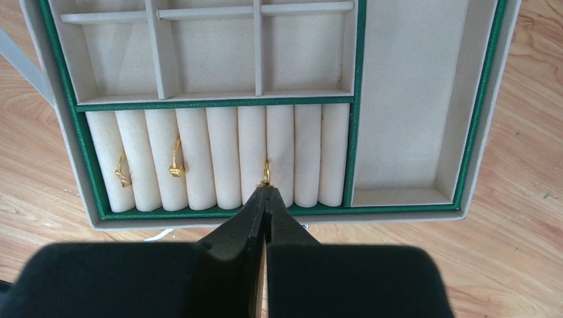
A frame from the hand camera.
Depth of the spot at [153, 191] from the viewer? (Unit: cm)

16.8 centimeters

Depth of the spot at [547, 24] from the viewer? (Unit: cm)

18.8 centimeters

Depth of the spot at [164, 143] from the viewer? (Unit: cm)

15.7 centimeters

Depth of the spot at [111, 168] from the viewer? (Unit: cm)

16.2 centimeters

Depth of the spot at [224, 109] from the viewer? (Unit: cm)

15.1 centimeters

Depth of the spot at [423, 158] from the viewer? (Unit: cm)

17.5 centimeters

